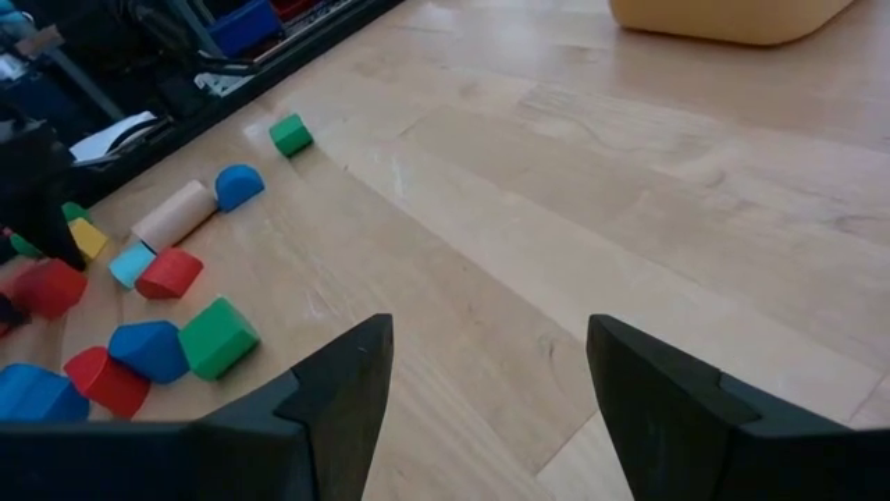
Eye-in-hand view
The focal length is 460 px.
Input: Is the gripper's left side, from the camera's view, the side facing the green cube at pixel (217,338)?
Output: yes
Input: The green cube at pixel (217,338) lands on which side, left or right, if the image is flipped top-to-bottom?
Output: left
